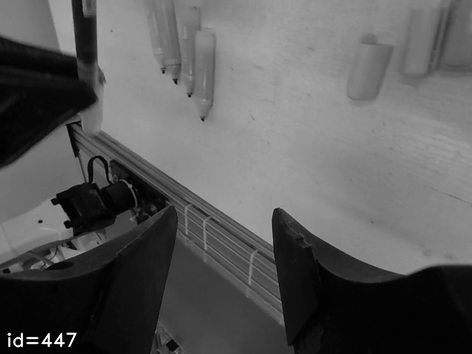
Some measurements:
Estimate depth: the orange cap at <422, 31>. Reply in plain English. It's about 17.3 cm away.
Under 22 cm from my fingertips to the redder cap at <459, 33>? yep
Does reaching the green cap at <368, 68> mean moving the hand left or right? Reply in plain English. For the green cap at <368, 68>, it's right.
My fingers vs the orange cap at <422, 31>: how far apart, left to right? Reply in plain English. 11.8 cm to the right or so.
